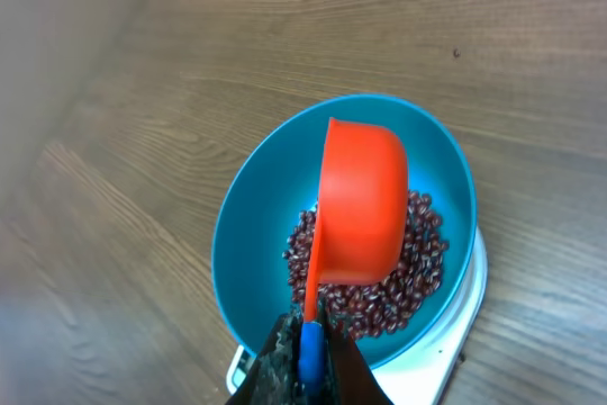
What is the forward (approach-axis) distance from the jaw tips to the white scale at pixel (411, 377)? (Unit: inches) Around 3.5 in forward.
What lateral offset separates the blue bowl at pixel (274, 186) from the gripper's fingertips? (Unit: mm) Close to 36 mm to the left.
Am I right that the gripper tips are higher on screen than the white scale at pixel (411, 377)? Yes.
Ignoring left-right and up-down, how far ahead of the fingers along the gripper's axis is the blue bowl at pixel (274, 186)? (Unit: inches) Roughly 7.3 in ahead of the tips.
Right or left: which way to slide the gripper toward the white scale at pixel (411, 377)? From what I can see, right.
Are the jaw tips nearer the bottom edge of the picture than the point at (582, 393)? No.
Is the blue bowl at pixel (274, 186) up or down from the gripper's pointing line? In the gripper's own frame, the vertical direction toward the blue bowl at pixel (274, 186) is down.
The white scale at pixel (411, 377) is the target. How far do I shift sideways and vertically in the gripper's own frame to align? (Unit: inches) It's 2.2 in to the right and 4.8 in down.
